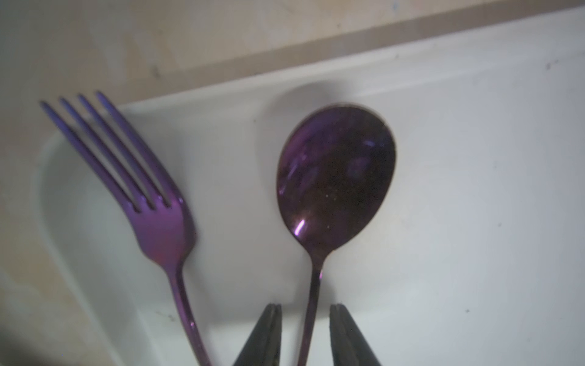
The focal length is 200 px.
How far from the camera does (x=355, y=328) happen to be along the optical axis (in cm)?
7.5

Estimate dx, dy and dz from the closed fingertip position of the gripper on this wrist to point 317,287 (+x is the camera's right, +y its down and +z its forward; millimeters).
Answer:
(8, -14, -10)

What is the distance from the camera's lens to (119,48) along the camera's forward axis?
68mm

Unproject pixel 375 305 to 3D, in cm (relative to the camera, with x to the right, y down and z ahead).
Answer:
(3.5, 4.8, 9.4)

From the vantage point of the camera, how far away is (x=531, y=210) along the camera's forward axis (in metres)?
0.085

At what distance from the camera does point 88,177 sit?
7.5cm

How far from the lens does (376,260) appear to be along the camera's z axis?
0.286 ft

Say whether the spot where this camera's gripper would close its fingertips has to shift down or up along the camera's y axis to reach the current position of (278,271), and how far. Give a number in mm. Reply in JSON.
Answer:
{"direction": "up", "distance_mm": 19}

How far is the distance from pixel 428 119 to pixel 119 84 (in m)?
0.110

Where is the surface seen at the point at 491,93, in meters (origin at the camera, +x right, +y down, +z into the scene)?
(0.069, -0.033, 0.073)

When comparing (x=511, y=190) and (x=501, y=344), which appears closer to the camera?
(x=511, y=190)

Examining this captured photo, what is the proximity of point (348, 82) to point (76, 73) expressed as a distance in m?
0.093

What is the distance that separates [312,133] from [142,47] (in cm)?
6.3

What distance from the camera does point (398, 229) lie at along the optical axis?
0.278 ft

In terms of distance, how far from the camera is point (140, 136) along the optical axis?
0.232 ft

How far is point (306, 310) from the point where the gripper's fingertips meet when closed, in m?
0.006

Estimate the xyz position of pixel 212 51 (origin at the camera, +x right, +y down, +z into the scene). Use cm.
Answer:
(-2.9, -4.5, 6.9)

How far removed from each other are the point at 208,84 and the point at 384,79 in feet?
0.203

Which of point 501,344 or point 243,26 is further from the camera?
point 501,344

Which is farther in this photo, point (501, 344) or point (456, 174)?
point (501, 344)

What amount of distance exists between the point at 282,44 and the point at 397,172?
60 millimetres

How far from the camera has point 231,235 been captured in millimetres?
82

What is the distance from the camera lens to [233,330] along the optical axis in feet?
0.308

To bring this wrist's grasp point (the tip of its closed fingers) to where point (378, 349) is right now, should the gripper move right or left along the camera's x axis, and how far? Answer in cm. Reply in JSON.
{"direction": "right", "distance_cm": 3.9}

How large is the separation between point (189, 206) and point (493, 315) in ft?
0.484
